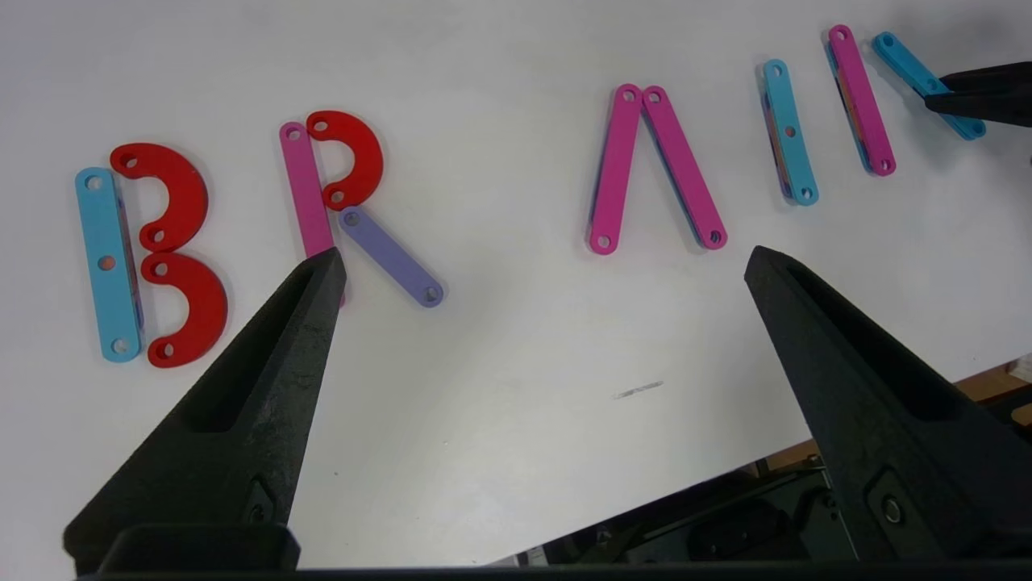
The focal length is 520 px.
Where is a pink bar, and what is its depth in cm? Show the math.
Location: (675, 150)
Endpoints: (648, 87), (717, 248)
Apparent size = √((717 - 648)² + (248 - 87)²) = 175 px
Physical size ≈ 13.2 cm
Distance from the camera = focal length · physical size / apparent size = 520 · 13.2 / 175 = 39.2 cm
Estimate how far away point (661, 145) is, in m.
0.39
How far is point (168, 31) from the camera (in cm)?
34.8
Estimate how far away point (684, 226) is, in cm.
38.8
